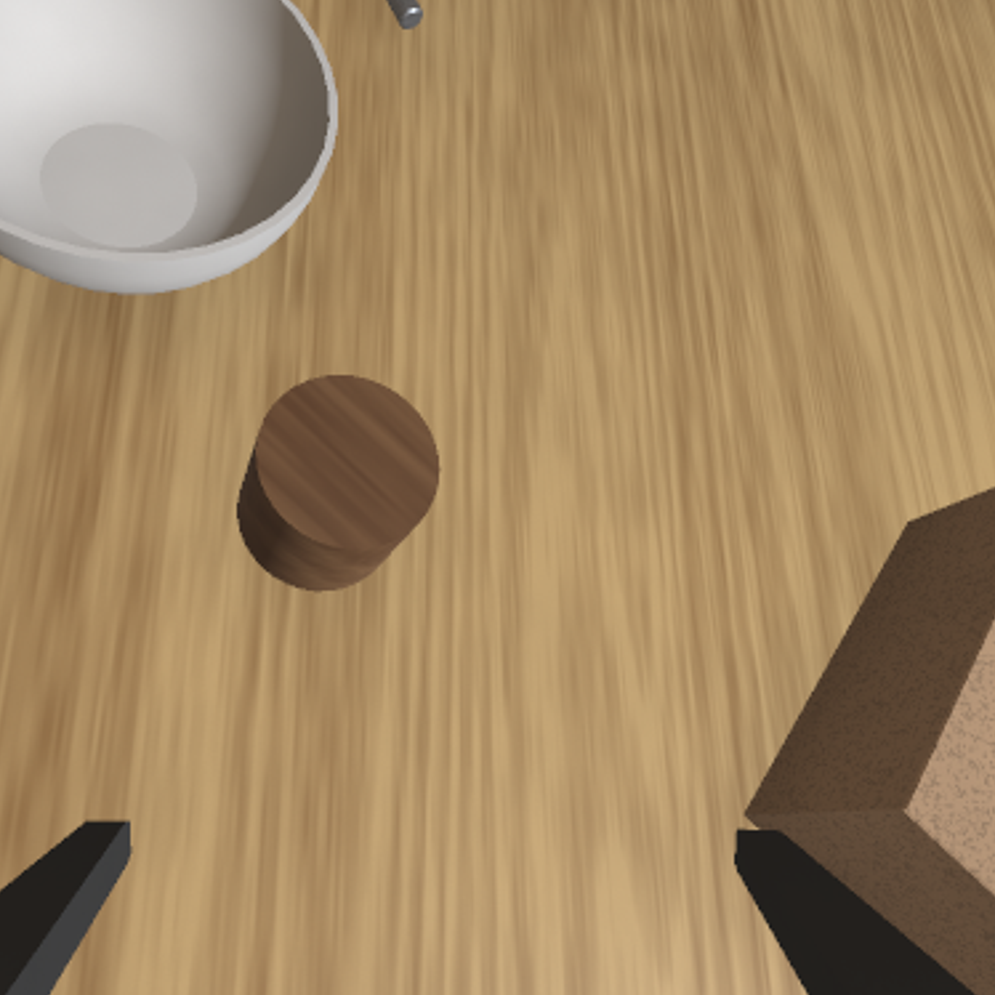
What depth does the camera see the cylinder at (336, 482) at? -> 265 millimeters
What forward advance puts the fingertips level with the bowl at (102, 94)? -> 206 millimeters
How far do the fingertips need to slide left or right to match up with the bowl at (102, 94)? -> Left by 126 millimeters
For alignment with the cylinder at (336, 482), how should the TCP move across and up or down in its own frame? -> Left by 29 millimeters, up by 50 millimeters
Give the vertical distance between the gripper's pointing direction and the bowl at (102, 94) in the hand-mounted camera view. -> Up by 185 millimeters
